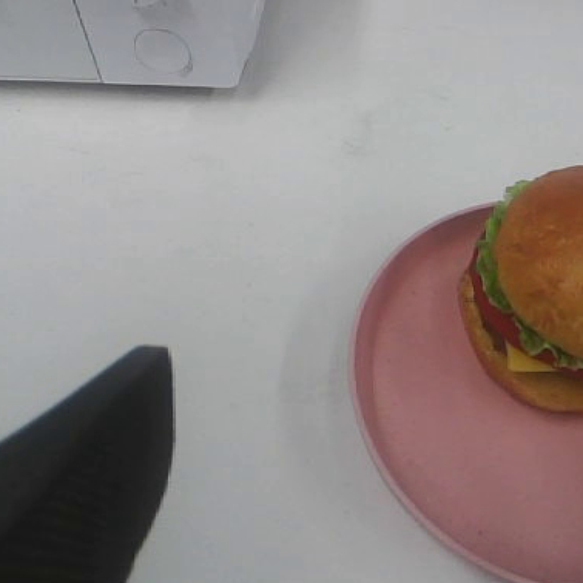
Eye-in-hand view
- The pink plate at 506,480: lateral and vertical shift needed to align the TCP? A rough figure will do.
- I'd say 5cm right and 16cm down.
- How far left/right must the TCP travel to sit in line with the round button at 161,51? A rough figure will do.
- About 15cm left, I think.
- What's the distance from my viewpoint to the pink plate at 506,480? A rough figure will do.
- The pink plate at 506,480 sits about 34cm away.
- how far away is the round button at 161,51 from the camera in this shot
A rough figure will do.
- Somewhere near 50cm.
